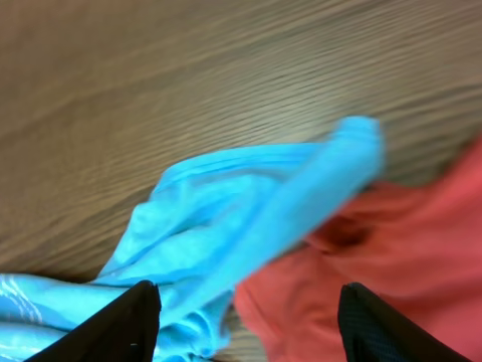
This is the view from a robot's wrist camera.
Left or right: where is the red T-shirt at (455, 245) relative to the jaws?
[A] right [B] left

A

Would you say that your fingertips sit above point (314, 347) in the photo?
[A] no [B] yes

B

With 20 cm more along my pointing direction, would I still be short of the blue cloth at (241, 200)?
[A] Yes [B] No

B

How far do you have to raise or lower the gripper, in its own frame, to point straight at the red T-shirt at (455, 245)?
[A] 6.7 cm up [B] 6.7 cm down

B

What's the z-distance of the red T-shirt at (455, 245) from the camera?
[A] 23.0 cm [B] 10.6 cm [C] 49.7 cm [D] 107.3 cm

A

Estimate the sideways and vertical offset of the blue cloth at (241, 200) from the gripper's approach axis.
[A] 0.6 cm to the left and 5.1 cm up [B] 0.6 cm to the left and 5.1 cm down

B

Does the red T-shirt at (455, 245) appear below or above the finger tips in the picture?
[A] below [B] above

B

